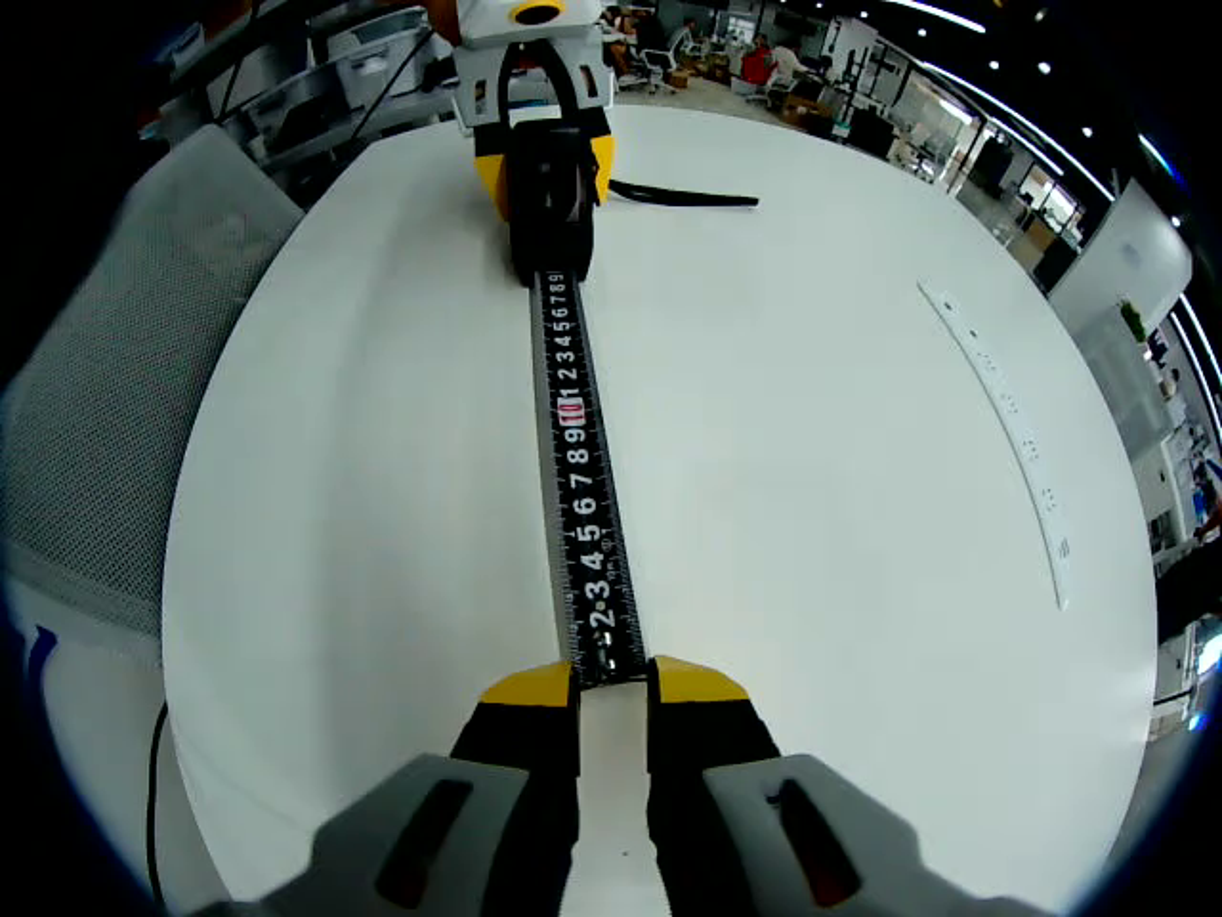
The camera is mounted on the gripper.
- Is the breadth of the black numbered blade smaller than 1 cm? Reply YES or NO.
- NO
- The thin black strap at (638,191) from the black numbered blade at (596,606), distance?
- 28.6 cm
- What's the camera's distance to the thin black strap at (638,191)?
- 25.1 cm
